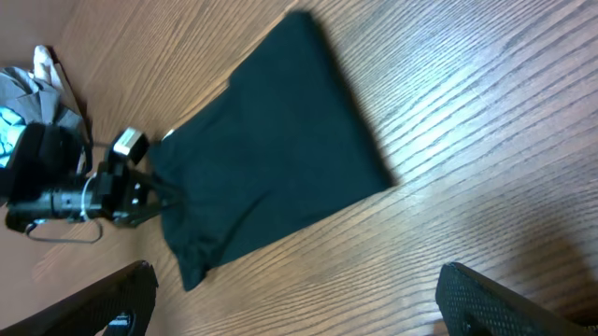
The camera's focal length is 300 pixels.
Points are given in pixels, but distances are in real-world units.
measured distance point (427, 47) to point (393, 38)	1.2 in
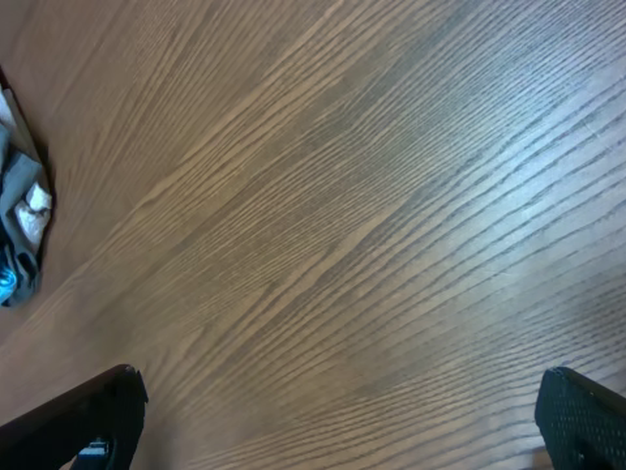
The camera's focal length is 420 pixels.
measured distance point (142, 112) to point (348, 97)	10.8 in
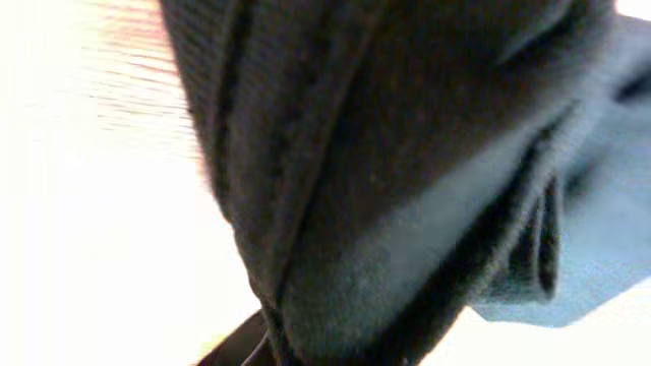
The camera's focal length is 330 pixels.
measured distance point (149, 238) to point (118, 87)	3.9 in
